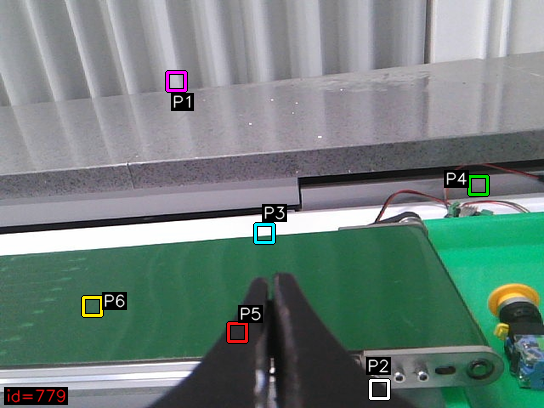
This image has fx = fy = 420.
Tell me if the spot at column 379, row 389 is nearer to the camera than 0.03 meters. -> no
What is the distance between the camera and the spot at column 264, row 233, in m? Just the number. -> 0.541
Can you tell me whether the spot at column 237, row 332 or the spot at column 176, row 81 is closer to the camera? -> spot at column 237, row 332
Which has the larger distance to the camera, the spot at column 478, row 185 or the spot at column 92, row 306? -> spot at column 478, row 185
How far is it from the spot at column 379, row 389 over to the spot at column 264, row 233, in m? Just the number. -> 0.478
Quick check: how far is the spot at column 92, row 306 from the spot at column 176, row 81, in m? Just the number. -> 0.791
